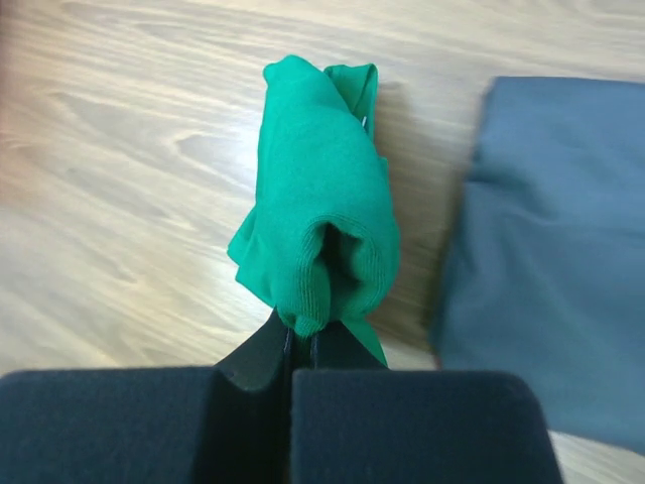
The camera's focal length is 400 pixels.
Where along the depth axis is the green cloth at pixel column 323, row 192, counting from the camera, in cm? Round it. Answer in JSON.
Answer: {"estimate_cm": 11}
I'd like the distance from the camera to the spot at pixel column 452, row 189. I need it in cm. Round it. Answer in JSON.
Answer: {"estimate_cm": 29}
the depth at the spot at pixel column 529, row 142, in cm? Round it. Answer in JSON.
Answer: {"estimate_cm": 21}
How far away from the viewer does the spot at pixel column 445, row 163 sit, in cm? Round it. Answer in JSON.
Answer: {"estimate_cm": 29}
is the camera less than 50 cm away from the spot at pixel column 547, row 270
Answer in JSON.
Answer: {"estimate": true}
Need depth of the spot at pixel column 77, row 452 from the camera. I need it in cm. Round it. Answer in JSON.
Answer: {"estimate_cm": 3}
